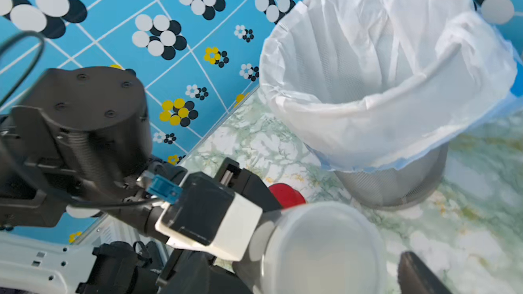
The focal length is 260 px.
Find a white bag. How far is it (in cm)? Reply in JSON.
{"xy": [385, 66], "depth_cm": 42.9}
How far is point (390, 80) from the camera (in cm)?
44.5
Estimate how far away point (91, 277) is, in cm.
40.5
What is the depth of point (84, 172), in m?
0.184
